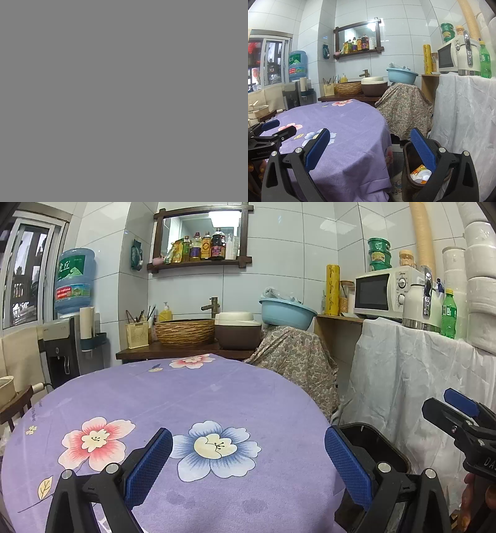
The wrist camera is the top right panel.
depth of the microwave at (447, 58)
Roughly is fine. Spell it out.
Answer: Fifty-nine centimetres
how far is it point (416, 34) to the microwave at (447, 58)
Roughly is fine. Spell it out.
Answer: Seventy-five centimetres
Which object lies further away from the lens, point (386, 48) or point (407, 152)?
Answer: Point (386, 48)
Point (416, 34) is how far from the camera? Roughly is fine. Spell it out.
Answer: One hundred nine centimetres
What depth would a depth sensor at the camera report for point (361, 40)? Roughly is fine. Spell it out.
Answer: One hundred twenty centimetres
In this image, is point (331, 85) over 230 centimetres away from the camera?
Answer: No
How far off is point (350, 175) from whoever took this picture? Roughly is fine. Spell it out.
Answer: Twenty centimetres
